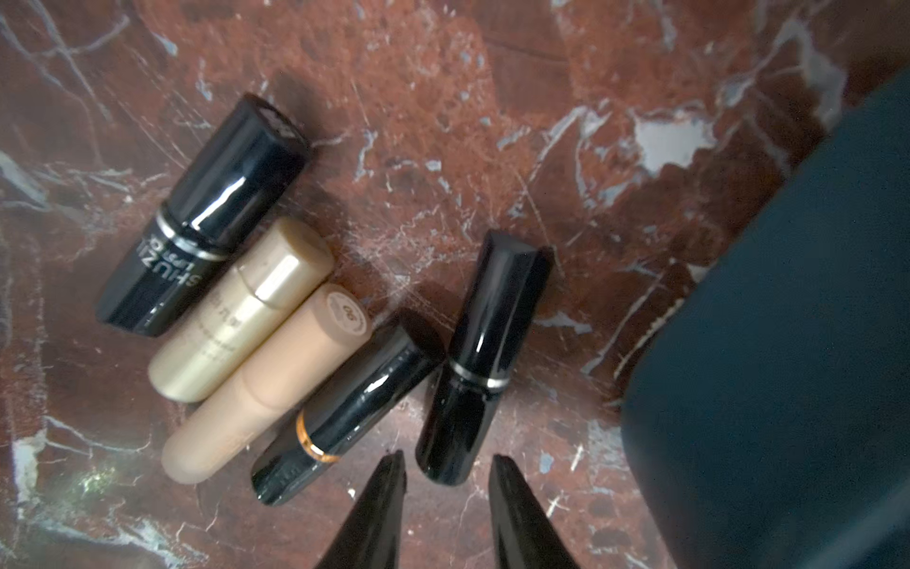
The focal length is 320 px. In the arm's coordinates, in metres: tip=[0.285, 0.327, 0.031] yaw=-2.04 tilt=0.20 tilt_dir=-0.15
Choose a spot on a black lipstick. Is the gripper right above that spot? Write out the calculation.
Black lipstick: pixel (254, 155)
Going straight down, the gripper lands at: (447, 459)
Gap right in the image ≈ -0.048 m
Gap up in the image ≈ 0.082 m
Image right, in the arm's axes = (cos(yaw), sin(yaw)) = (cos(-2.04), sin(-2.04)) = (-0.452, -0.892)
Image up, in the arm's axes = (-sin(yaw), cos(yaw)) = (0.892, -0.452)
Move = gap right × image right + gap up × image up = -0.048 × (-0.452, -0.892) + 0.082 × (0.892, -0.452) = (0.095, 0.006) m
Goal = tip + move = (0.285, 0.327) + (0.095, 0.006) = (0.380, 0.333) m
Length of the move = √(0.095² + 0.006²) = 0.095 m
Lined up (within 0.02 m)? 0.095 ≥ 0.02, so no
